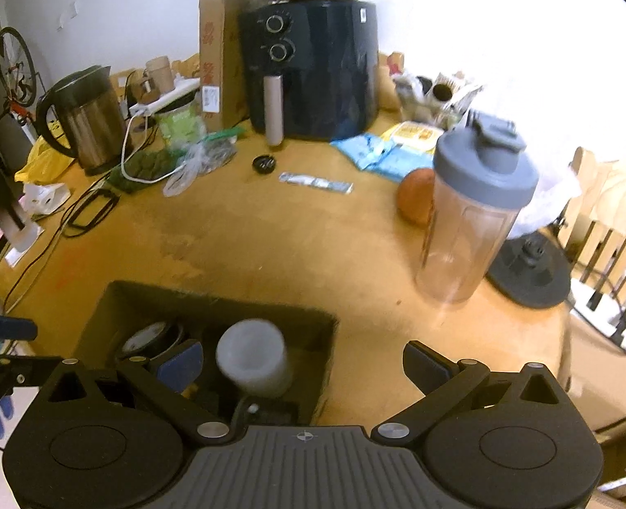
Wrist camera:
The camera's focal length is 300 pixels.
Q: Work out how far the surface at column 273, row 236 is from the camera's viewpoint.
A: 0.403 m
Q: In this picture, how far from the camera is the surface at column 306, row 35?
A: 0.420 m
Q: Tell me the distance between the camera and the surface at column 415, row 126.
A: 0.519 m
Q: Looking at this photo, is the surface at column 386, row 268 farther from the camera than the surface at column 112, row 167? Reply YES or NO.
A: NO
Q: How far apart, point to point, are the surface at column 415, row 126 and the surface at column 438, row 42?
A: 0.303 m
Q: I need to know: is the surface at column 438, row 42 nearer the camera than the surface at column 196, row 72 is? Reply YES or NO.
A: YES
